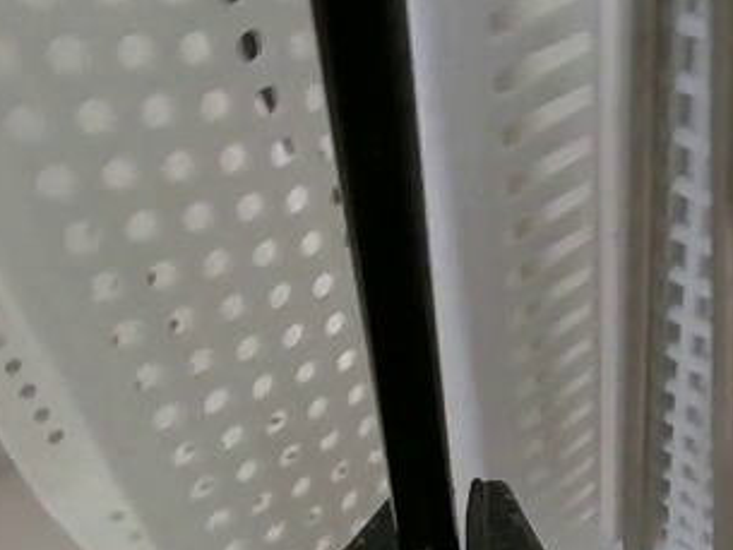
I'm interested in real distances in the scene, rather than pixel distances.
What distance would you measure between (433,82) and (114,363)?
2.92 inches

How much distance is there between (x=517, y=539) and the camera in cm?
10.8

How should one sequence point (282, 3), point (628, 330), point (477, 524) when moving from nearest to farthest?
point (477, 524) → point (282, 3) → point (628, 330)

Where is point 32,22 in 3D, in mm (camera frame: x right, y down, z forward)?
(-46, -35, 145)

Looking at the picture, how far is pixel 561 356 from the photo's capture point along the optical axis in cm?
18.9

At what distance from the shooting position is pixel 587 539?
8.79 inches

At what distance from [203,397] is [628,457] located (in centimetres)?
9.5

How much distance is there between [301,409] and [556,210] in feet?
0.21

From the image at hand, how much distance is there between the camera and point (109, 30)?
5.95 inches

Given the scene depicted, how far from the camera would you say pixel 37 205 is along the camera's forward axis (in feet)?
0.51

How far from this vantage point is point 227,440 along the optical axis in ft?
0.61

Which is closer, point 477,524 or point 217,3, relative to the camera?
point 477,524

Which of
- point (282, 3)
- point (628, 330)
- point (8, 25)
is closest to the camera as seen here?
point (8, 25)

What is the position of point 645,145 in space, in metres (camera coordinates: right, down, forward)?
(0.047, -0.022, 0.159)

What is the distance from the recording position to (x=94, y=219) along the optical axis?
16.1 cm

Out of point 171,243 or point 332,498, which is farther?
point 332,498

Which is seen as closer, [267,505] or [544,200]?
[544,200]

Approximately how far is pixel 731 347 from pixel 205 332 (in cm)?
9.6

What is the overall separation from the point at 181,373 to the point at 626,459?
0.10 m

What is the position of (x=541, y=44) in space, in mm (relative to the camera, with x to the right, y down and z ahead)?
(28, -36, 150)

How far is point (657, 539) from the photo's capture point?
0.710 ft

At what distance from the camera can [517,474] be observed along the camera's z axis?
0.657ft

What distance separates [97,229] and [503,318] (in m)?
0.07
